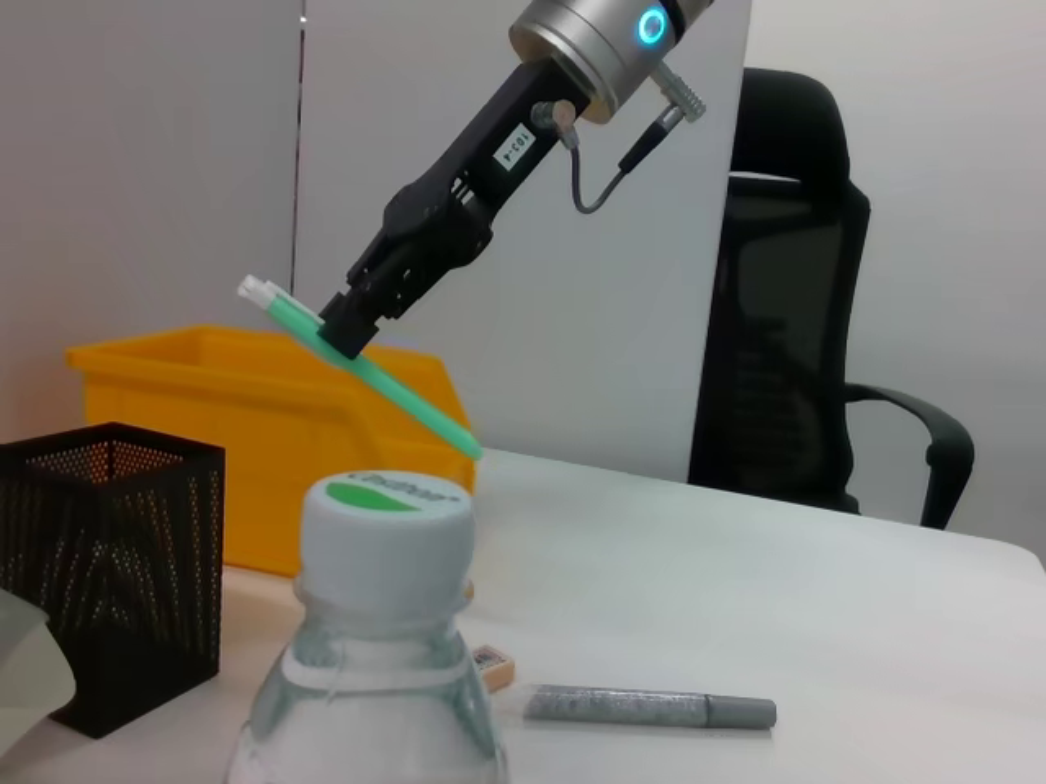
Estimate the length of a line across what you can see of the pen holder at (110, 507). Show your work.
Physical size ≈ 14.2 cm
Opposite edges: (111, 423), (111, 730)
Size in the image = 730 − 423 = 307 px
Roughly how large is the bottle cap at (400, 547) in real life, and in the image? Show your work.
Physical size ≈ 3.1 cm
Opposite edges: (301, 547), (473, 547)
Size in the image = 473 − 301 = 172 px
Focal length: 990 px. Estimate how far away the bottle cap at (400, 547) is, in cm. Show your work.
Distance from the camera = focal length × physical size ÷ size in the image = 990 × 3.1 ÷ 172 = 17.8 cm
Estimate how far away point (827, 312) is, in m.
1.840
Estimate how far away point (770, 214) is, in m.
1.864
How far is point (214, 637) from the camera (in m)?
0.457
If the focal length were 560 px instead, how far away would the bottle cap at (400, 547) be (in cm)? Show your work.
Distance from the camera = focal length × physical size ÷ size in the image = 560 × 3.1 ÷ 172 = 10.1 cm
